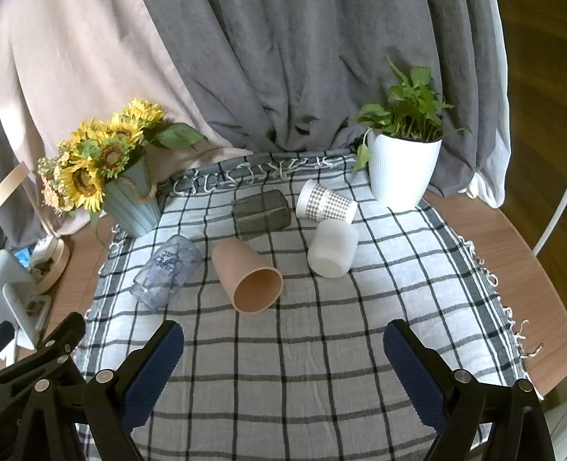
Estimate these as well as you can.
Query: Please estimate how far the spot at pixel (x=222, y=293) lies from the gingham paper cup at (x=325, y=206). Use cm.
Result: 21.5 centimetres
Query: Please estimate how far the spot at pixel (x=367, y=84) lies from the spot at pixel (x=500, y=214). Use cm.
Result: 42.2 centimetres
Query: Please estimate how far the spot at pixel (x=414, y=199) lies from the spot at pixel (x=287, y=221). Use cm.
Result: 24.9 centimetres
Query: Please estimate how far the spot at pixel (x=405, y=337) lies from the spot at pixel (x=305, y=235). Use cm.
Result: 35.9 centimetres
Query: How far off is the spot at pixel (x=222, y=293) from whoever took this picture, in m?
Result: 0.376 metres
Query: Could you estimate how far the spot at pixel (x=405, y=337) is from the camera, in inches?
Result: 3.4 inches
